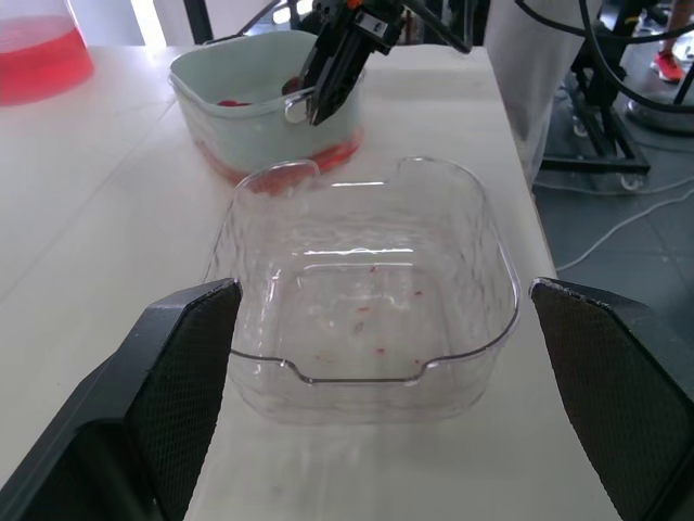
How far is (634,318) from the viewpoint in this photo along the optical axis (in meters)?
0.070

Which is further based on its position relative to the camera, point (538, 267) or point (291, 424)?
point (538, 267)

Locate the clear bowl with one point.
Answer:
(364, 316)

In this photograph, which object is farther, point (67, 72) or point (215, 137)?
point (67, 72)

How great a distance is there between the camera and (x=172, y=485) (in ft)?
0.215

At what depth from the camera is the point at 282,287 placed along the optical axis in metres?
0.295

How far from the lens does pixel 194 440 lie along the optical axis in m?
0.072

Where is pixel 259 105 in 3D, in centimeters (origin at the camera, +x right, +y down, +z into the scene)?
(-6.5, -11.2, 30.8)

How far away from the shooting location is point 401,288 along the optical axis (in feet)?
0.952

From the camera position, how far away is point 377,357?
25.1 centimetres

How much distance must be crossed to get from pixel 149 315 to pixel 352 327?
0.201 meters

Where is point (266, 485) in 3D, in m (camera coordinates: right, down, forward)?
(-0.040, 0.108, 0.203)

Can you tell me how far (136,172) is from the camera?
413 mm

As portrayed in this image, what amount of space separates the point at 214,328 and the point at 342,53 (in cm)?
26.4

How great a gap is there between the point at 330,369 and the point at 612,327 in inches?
7.53

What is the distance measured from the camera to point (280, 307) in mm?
281

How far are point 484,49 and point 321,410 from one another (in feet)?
1.931

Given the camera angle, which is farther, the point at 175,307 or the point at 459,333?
the point at 459,333
